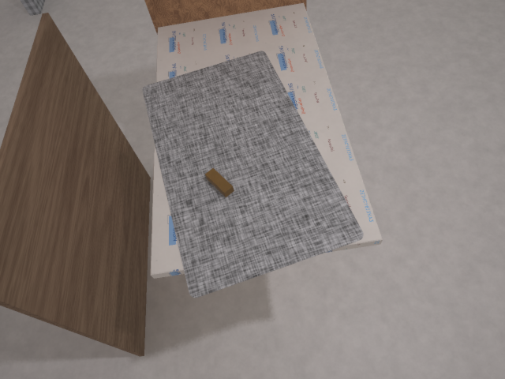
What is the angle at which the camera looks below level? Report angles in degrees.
58
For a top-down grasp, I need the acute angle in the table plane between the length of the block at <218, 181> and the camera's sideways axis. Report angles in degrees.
48
